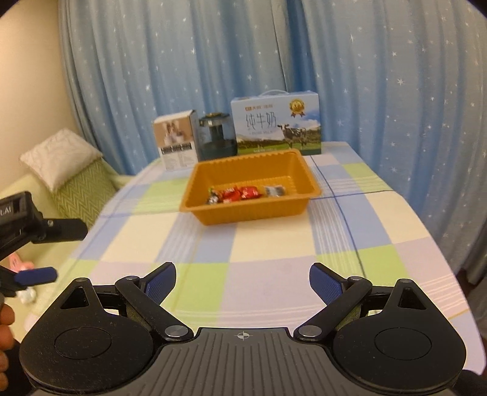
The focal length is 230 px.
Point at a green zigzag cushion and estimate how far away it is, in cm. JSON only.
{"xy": [83, 196], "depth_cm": 108.6}
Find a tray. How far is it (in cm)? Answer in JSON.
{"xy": [286, 168], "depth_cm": 57.8}
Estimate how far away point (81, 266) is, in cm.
41.0
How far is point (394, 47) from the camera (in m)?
0.530
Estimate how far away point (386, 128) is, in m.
0.739
